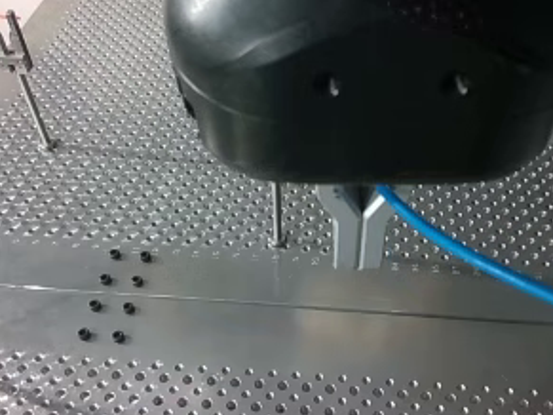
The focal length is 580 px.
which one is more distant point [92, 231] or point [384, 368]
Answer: The more distant is point [92, 231].
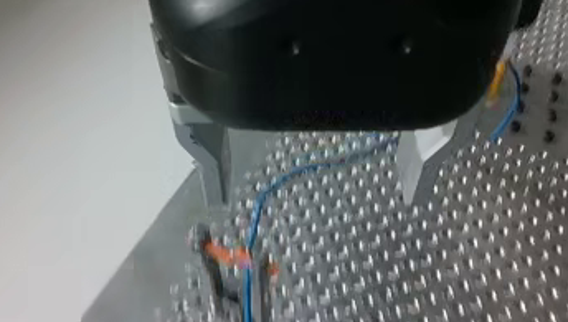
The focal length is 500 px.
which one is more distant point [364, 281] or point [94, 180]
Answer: The more distant is point [94, 180].
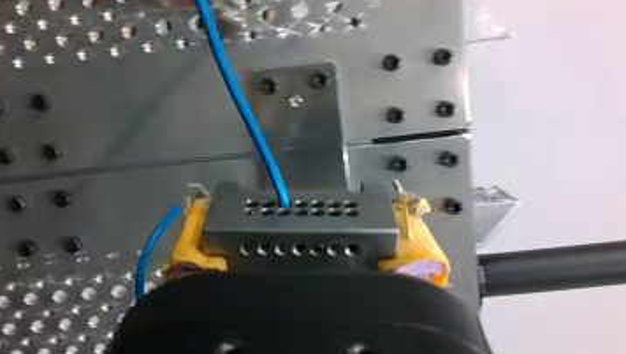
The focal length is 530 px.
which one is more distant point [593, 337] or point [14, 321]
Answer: The more distant is point [593, 337].
